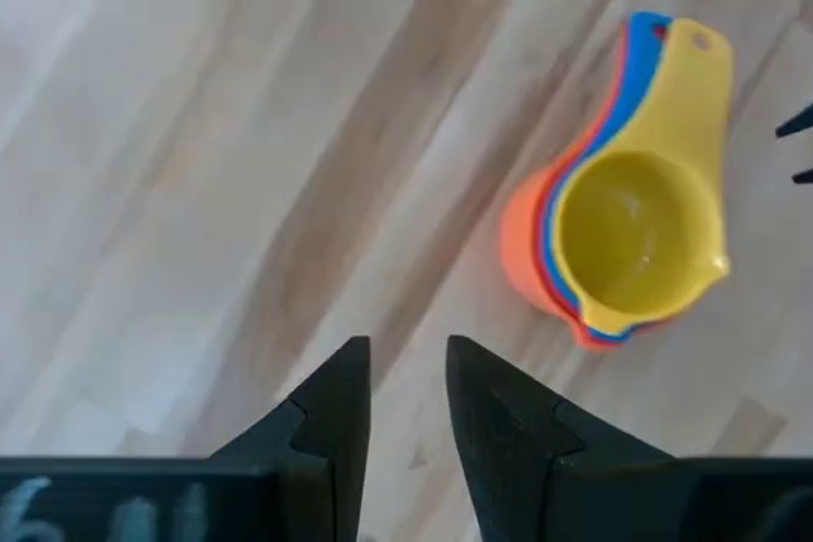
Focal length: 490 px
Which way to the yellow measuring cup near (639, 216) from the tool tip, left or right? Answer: right
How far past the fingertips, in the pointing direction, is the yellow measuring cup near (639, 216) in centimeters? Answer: approx. 12.9 centimetres
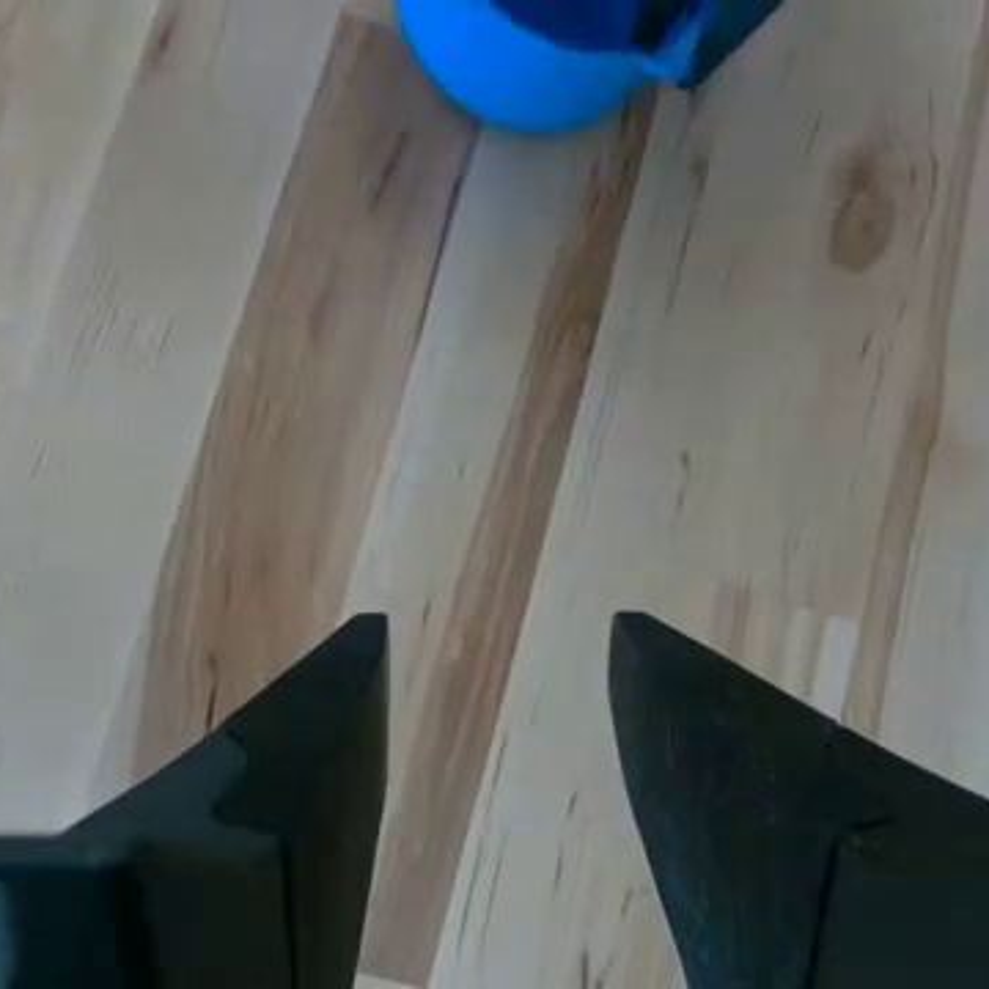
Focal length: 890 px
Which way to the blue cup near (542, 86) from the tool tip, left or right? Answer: right
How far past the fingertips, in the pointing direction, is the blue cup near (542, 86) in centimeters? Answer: approx. 13.2 centimetres
